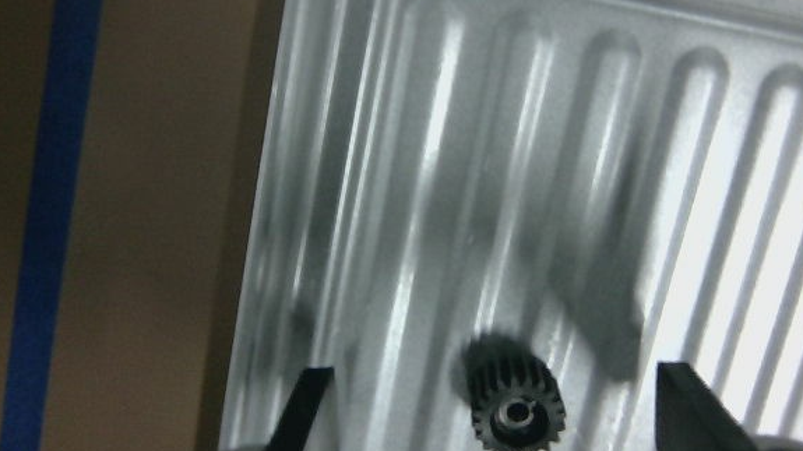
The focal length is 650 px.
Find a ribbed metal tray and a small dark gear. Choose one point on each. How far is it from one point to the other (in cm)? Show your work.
Ribbed metal tray: at (580, 111), depth ~ 14.7 cm
Small dark gear: at (518, 413), depth ~ 15.6 cm
Difference across the image ~ 7.3 cm
Depth difference = 15.6 - 14.7 = 0.9 cm
Distance = sqrt(difference across the image**2 + depth difference**2) = sqrt(7.3**2 + 0.9**2) = 7.4 cm
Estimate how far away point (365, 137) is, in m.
0.147
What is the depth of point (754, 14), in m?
0.143
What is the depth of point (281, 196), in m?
0.148
